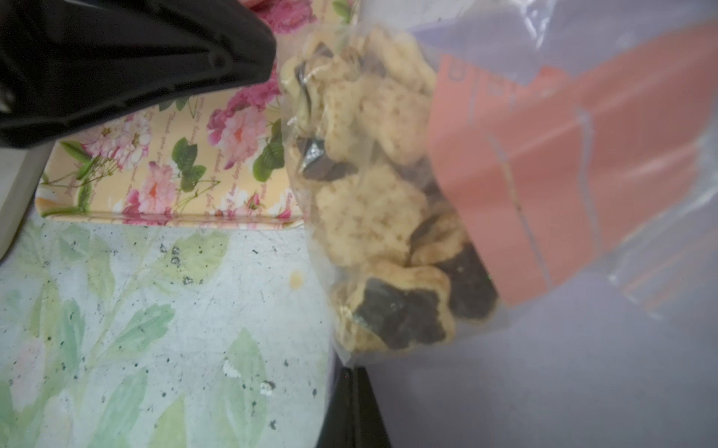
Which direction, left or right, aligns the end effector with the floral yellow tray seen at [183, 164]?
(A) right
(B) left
B
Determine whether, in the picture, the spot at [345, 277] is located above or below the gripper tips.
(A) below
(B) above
B
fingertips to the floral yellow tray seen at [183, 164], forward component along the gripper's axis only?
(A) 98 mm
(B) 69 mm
A
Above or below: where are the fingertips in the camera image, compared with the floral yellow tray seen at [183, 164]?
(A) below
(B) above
A
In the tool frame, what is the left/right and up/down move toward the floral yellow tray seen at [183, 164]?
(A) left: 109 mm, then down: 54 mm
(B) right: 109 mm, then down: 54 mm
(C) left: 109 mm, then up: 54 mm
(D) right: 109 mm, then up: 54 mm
C
